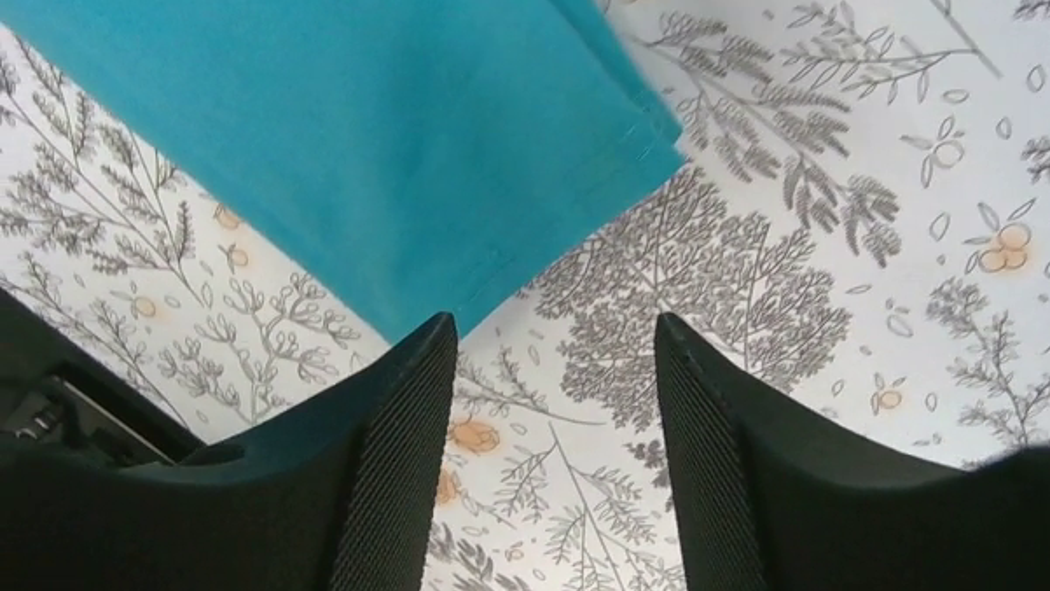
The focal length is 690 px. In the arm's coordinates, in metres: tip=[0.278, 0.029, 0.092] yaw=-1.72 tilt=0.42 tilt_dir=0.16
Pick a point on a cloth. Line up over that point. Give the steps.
Cloth: pixel (311, 11)
Spot straight below the gripper: (590, 187)
Gap right in the image ≈ -0.084 m
Gap up in the image ≈ 0.053 m
Image right, in the arm's axes = (cos(yaw), sin(yaw)) = (cos(-1.72), sin(-1.72)) = (-0.149, -0.989)
Image up, in the arm's axes = (-sin(yaw), cos(yaw)) = (0.989, -0.149)
Move = gap right · image right + gap up · image up = -0.084 · (-0.149, -0.989) + 0.053 · (0.989, -0.149) = (0.065, 0.075) m
Goal = tip + move = (0.278, 0.029) + (0.065, 0.075) = (0.343, 0.104) m
Distance to move = √(0.065² + 0.075²) = 0.099 m
Lined up to begin with (within 0.02 m)? 0.099 ≥ 0.02, so no
